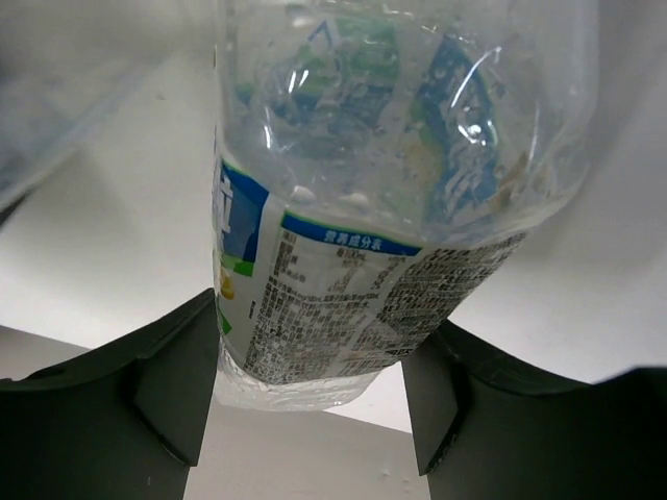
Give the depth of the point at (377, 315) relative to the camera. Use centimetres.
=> Approximately 8.6 centimetres.
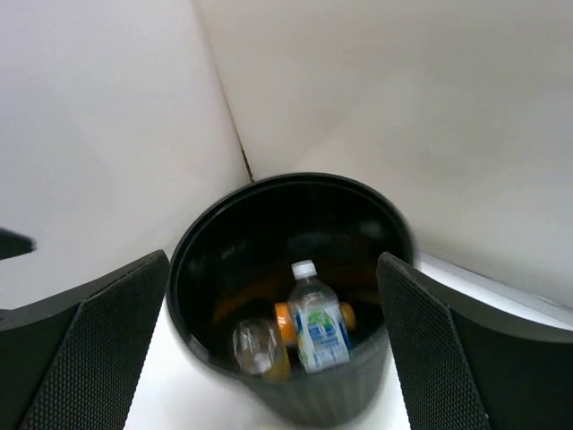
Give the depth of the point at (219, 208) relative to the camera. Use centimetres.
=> Approximately 40.8 centimetres.
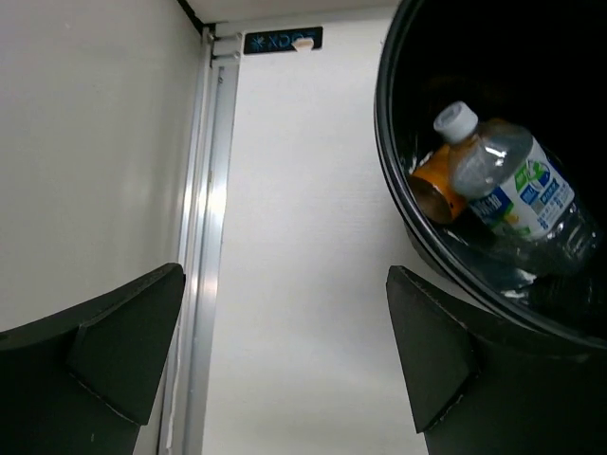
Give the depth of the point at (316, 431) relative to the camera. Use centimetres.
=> Approximately 41.9 centimetres.
